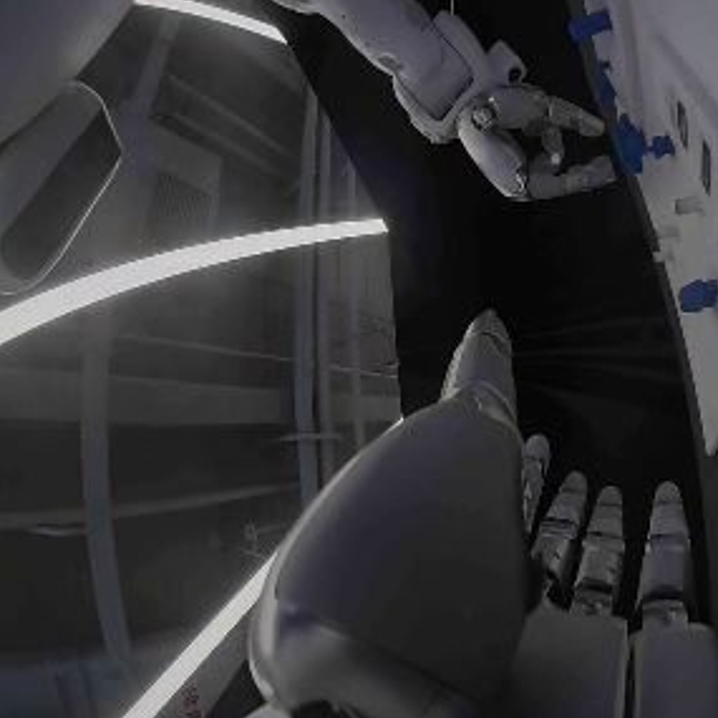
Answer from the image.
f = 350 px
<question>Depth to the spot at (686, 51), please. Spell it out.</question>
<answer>Eight centimetres.</answer>
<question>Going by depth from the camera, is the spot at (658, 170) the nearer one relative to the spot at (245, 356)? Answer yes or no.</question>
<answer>Yes.</answer>
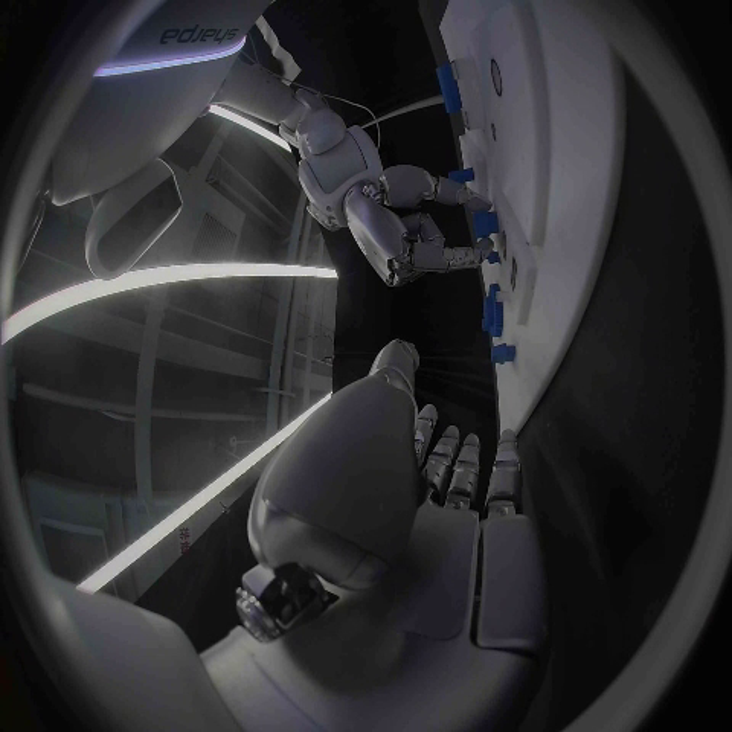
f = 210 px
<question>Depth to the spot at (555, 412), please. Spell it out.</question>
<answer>Nine centimetres.</answer>
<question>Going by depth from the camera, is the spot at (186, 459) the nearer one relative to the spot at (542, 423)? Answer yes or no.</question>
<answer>No.</answer>
